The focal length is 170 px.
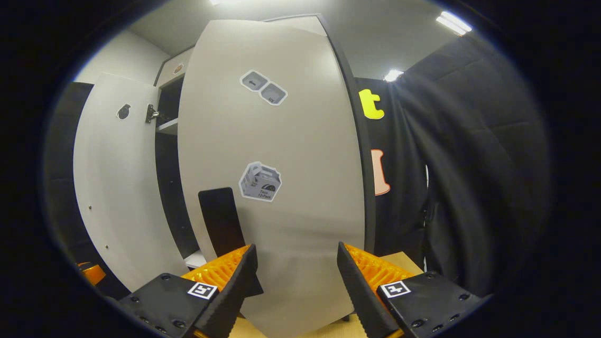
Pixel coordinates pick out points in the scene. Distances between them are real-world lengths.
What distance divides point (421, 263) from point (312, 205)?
1.091m

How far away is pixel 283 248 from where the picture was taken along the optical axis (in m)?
0.242

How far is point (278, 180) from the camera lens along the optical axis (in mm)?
241

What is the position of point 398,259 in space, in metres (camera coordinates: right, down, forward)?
(0.532, 0.540, 0.667)

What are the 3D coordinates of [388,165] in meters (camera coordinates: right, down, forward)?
(0.549, -0.030, 0.957)

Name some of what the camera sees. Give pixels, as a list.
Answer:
- black handle (219, 221)

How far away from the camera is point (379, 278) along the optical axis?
7.4 cm

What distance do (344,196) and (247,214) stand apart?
15.1 centimetres

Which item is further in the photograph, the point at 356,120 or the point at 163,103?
the point at 163,103

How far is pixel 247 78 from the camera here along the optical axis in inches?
9.49

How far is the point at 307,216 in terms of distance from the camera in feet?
0.796

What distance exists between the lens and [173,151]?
419 mm

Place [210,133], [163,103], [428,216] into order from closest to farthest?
[210,133] < [163,103] < [428,216]

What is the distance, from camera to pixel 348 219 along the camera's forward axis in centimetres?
24.4

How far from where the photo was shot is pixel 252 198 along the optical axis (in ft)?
0.786

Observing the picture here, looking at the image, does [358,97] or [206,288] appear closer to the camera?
[206,288]

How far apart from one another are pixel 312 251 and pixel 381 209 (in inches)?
33.10

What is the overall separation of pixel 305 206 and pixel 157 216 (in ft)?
1.294
